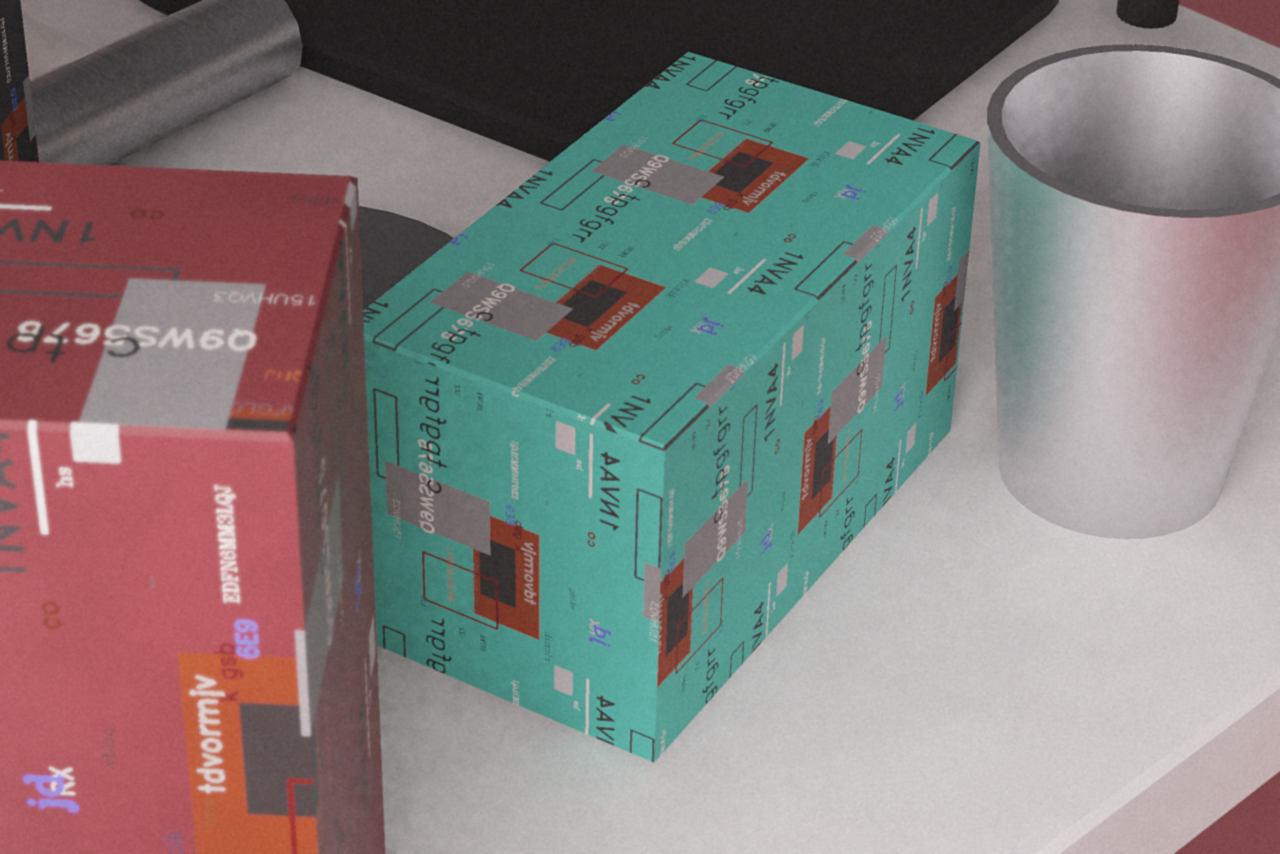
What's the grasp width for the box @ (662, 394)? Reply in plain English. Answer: Somewhere near 104 mm.
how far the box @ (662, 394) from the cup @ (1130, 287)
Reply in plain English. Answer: Somewhere around 103 mm.
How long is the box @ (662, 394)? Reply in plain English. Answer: Around 149 mm, longest side.
